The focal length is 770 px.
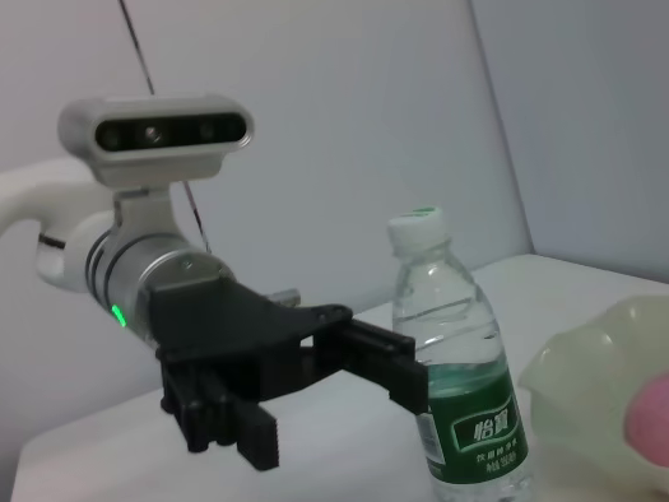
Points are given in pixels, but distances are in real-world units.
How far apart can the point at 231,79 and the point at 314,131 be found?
0.10 metres

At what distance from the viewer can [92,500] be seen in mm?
610

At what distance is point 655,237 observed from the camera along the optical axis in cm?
72.4

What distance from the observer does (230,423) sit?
30.2 cm

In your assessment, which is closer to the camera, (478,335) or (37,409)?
(478,335)

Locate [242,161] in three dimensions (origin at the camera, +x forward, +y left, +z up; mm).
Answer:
(843, 99, 97)

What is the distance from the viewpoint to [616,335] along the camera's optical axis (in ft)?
1.68

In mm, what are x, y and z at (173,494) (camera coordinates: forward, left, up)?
(579, 119, -181)

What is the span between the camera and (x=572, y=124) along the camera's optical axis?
0.78m

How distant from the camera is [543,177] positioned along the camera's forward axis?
861mm

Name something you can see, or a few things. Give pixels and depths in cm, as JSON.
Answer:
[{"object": "bottle", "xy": [458, 379], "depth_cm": 41.0}]

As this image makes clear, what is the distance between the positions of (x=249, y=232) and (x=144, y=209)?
0.44 metres

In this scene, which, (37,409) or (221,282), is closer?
(221,282)

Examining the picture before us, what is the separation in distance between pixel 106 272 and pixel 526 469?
255mm

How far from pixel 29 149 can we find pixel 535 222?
55.6cm

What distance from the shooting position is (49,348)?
32.01 inches

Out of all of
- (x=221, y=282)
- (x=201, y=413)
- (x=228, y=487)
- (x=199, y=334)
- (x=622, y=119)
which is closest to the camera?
(x=201, y=413)

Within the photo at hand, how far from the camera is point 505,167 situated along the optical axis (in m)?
0.92
